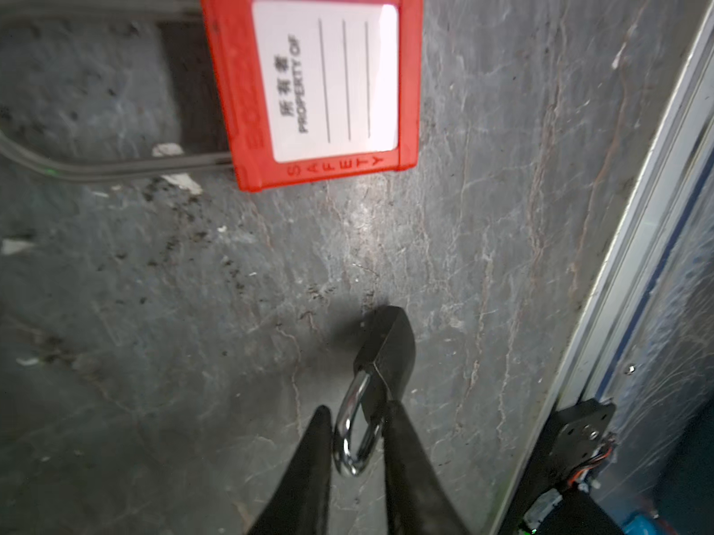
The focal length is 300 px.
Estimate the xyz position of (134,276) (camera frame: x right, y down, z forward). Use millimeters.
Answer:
(-60, 2, 81)

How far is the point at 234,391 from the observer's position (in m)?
0.108

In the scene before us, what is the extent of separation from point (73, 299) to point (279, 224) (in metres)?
0.055

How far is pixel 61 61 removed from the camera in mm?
60

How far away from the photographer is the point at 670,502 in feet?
1.450

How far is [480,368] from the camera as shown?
163 millimetres

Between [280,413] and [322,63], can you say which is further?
[280,413]

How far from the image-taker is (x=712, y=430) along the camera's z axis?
38.1 centimetres

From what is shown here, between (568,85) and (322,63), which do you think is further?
(568,85)

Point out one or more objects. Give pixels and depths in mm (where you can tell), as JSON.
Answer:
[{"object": "small black metal padlock", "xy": [386, 351]}, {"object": "dark stone worktop", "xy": [162, 302], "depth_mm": 86}]

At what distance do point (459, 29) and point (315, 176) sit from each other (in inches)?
2.56

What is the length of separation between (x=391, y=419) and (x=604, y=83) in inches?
5.75

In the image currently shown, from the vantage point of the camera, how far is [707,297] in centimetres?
24.6

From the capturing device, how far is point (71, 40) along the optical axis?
2.32 inches

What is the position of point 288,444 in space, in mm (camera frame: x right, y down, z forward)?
(-29, 69, 129)

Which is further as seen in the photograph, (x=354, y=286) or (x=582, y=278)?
(x=582, y=278)

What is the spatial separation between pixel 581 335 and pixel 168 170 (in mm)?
234

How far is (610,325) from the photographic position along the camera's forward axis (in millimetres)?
203
